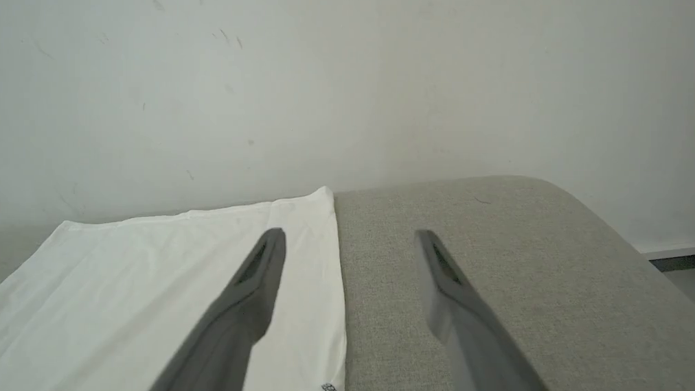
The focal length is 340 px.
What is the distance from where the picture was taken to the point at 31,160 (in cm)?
57.5

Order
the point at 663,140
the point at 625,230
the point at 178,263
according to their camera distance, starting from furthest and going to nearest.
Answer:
the point at 625,230 > the point at 663,140 > the point at 178,263

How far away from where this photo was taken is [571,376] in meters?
0.215

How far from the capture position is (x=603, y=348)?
229mm

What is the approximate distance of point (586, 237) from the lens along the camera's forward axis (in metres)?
0.339

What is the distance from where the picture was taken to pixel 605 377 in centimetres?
21.2

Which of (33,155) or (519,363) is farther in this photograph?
(33,155)

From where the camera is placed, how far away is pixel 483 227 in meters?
0.357

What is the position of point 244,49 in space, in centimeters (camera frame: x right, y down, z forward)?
(-14.8, -20.8, 48.1)

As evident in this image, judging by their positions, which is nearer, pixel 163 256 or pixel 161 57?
pixel 163 256

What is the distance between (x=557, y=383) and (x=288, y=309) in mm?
198

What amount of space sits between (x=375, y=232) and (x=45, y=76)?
0.551 metres

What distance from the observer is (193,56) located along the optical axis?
48.6 centimetres

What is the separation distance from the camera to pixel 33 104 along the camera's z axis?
52.1cm

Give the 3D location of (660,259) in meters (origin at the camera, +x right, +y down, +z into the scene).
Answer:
(0.675, 0.139, 0.700)

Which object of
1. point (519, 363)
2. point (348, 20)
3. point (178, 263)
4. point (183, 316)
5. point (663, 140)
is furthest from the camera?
point (663, 140)

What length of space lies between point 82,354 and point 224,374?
28.2 cm

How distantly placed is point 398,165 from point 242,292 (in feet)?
1.706

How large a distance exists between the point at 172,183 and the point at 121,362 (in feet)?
1.321

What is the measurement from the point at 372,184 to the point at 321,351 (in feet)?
1.275

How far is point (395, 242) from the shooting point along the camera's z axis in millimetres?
345

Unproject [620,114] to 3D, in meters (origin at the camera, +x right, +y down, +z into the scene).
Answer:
(0.445, -0.133, 0.534)

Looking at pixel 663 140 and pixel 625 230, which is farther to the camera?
pixel 625 230
